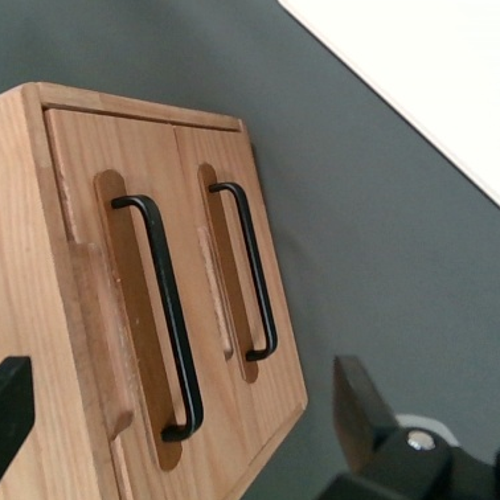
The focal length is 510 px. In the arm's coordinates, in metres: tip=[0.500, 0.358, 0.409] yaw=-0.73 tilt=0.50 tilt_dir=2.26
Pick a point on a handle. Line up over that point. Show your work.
Handle: pixel (254, 355)
Spot straight below the gripper: (400, 217)
Gap right in the picture ≈ -0.107 m
Gap up in the picture ≈ -0.117 m
Picture right, in the arm's axes = (cos(yaw), sin(yaw)) = (cos(-0.73), sin(-0.73)) = (0.745, -0.667)
Picture up, in the arm's axes = (-sin(yaw), cos(yaw)) = (0.667, 0.745)
Move = gap right × picture right + gap up × picture up = -0.107 × (0.745, -0.667) + (-0.117) × (0.667, 0.745) = (-0.158, -0.016) m
New position = tip + move = (0.500, 0.358) + (-0.158, -0.016) = (0.342, 0.342) m
Length of the move = √((-0.158)² + (-0.016)²) = 0.159 m
Lined up already (within 0.02 m)? 0.159 ≥ 0.02, so no
